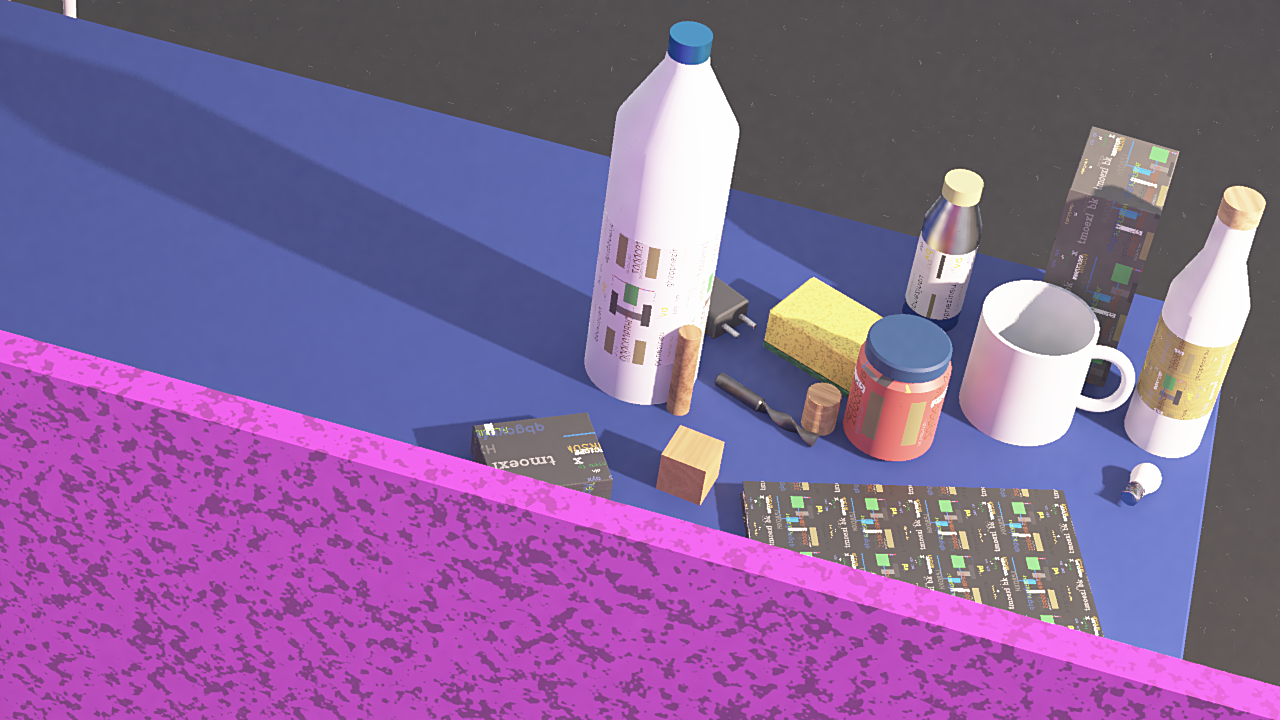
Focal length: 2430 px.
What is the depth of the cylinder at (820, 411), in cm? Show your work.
Physical size ≈ 3.8 cm
Endpoints: (815, 432), (827, 383)
Size in the image = √((827 − 815)² + (432 − 383)²) = 50 px
Distance = focal length × physical size ÷ size in the image = 2430 × 3.8 ÷ 50 = 184.7 cm
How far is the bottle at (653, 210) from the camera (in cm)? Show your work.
Physical size ≈ 8.6 cm
Endpoints: (605, 204), (723, 221)
Size in the image = √((723 − 605)² + (221 − 204)²) = 119 px
Distance = focal length × physical size ÷ size in the image = 2430 × 8.6 ÷ 119 = 175.6 cm
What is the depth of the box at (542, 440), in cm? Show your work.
Physical size ≈ 9.1 cm
Endpoints: (484, 424), (604, 458)
Size in the image = √((604 − 484)² + (458 − 424)²) = 125 px
Distance = focal length × physical size ÷ size in the image = 2430 × 9.1 ÷ 125 = 176.9 cm
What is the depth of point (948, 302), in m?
1.928
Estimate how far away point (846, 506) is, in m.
1.773
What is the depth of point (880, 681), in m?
1.118
